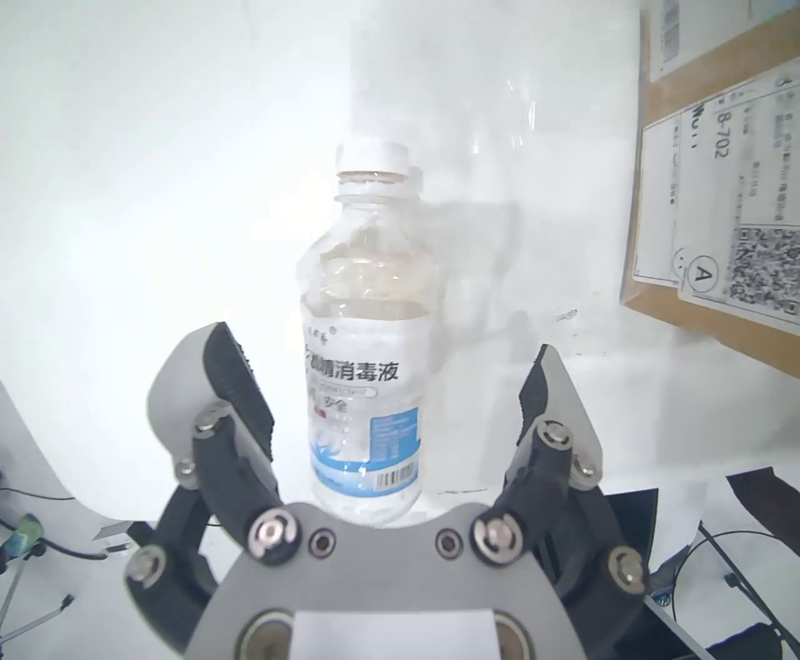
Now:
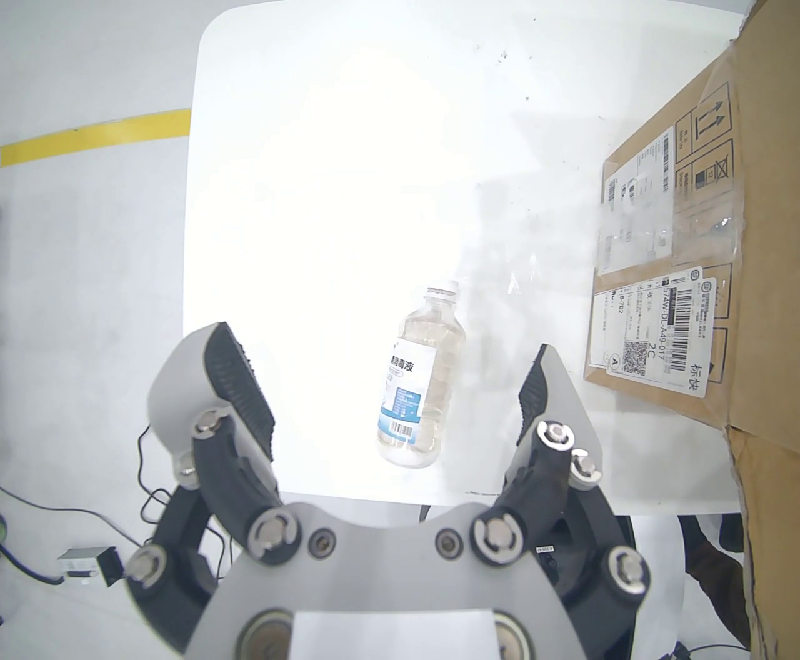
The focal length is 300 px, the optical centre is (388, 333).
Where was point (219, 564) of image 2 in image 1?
hidden
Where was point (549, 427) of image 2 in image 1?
on the gripper
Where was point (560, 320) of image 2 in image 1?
[575, 194]
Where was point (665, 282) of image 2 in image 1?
out of view
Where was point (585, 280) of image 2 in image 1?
[623, 101]
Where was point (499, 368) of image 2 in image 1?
[467, 307]
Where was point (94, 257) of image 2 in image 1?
out of view
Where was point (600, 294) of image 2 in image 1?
[661, 122]
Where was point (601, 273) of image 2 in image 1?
[659, 74]
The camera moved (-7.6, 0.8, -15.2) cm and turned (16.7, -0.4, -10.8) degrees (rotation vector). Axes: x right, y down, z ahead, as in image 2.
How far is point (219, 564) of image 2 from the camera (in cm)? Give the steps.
In image 1: hidden, so can't triangulate
Depth by eye ≈ 99.5 cm
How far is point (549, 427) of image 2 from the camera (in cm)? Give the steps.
In image 1: it moves with the camera, so can't triangulate
Depth by eye ≈ 8.6 cm
